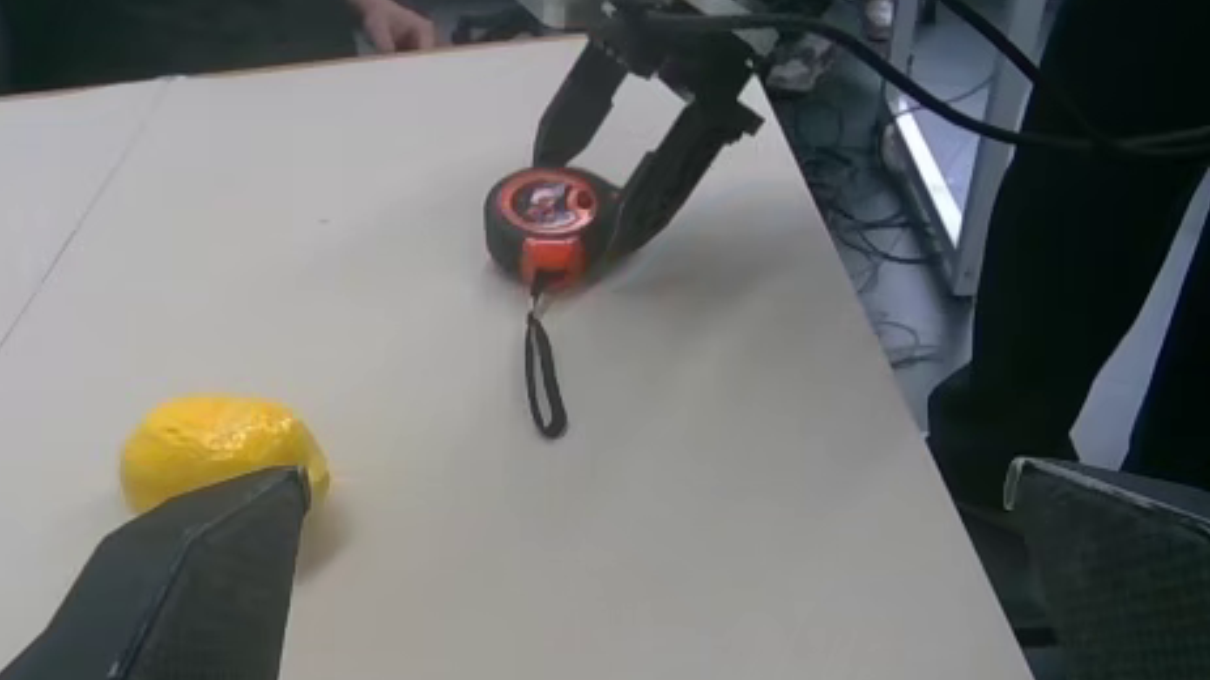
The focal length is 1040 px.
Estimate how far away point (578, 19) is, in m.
0.383
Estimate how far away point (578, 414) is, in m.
0.401
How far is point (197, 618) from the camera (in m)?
0.073
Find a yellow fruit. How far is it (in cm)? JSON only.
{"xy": [197, 443], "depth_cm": 35.0}
